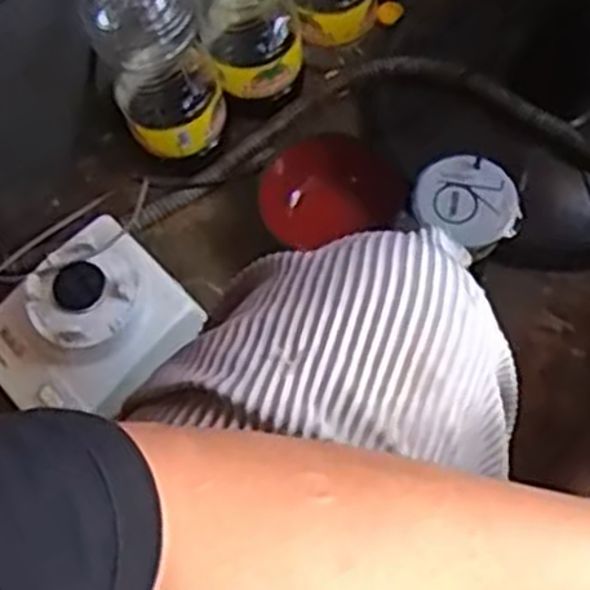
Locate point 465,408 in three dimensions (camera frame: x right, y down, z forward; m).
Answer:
(0.076, 0.049, 0.418)

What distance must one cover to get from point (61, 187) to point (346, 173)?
0.294 m

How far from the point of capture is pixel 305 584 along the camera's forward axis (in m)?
0.321

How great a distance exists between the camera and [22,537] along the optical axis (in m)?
0.270

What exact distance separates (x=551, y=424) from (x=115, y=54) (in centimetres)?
53.0

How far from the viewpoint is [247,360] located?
403mm

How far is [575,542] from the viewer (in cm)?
36.8

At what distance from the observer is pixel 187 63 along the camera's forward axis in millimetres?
884

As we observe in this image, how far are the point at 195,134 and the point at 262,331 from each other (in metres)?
0.525

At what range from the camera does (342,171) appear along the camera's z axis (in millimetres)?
928

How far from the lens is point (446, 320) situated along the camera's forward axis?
1.372 feet

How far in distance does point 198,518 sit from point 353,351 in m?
0.122

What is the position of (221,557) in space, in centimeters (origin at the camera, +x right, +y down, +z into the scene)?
(-2.3, 8.3, 31.3)

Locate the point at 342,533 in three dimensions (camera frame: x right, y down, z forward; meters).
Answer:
(0.017, 0.081, 0.331)

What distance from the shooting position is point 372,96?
967mm

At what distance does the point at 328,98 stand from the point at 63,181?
0.944 feet

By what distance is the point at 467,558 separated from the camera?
1.130 ft

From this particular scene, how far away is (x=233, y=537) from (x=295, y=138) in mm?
691
